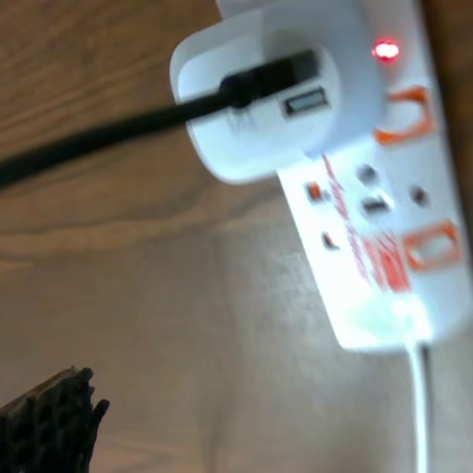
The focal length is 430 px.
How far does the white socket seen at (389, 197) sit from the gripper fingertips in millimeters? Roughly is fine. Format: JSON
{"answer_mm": 95}
